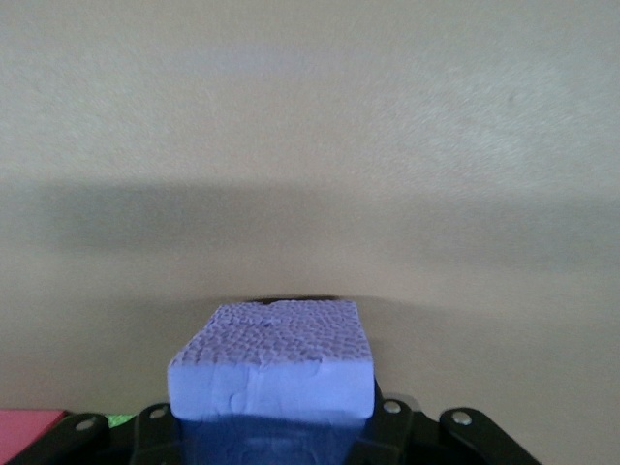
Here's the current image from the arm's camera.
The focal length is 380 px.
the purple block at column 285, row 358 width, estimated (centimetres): 5
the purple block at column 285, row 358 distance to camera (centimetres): 10
